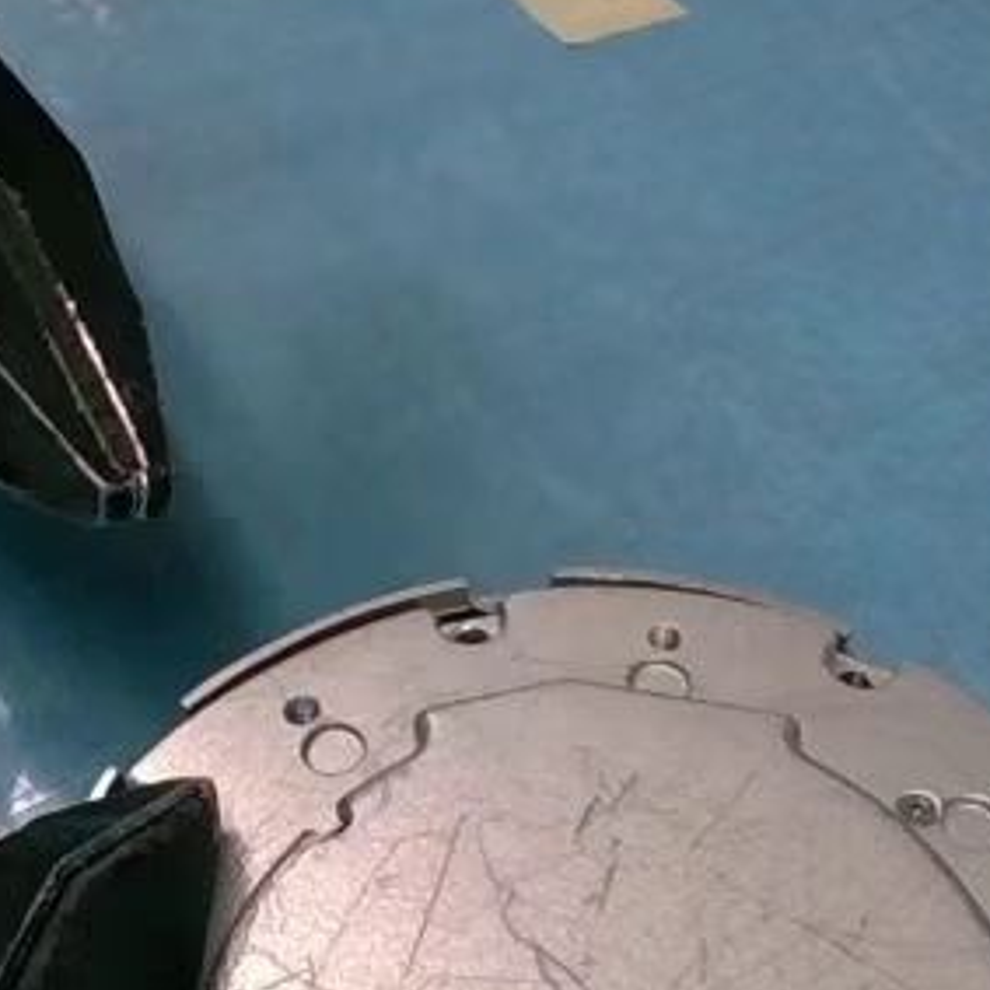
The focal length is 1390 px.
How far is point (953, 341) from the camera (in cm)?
21.3
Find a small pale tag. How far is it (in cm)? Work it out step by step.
Location: (582, 12)
Endpoints: (522, 10), (683, 10)
Size in the image = 683 - 522 = 161 px
Physical size ≈ 3.2 cm
Distance from the camera = focal length * physical size / size in the image = 1390 * 3.2 / 161 = 27.6 cm
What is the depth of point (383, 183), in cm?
23.8
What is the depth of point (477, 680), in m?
0.110
